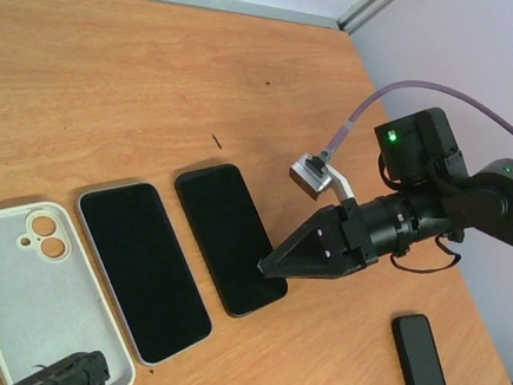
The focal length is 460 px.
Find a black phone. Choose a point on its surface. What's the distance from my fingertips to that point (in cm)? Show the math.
Where the fingertips would meet: pixel (324, 382), depth ≈ 9.5 cm
Black phone: pixel (214, 195), depth ≈ 45.4 cm
Forward = object depth - fingertip depth = 45.4 - 9.5 = 35.9 cm
Right of the fingertips ≈ -10.7 cm
Down from the fingertips ≈ -5.7 cm
Straight-line distance = √(forward² + right² + down²) = √(35.9² + (-10.7)² + (-5.7)²) = 37.9 cm
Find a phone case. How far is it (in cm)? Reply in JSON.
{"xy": [35, 295], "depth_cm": 31.6}
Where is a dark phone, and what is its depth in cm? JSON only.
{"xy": [413, 334], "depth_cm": 60.0}
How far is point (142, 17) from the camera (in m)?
0.482
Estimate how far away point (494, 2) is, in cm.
69.6
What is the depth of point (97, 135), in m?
0.397
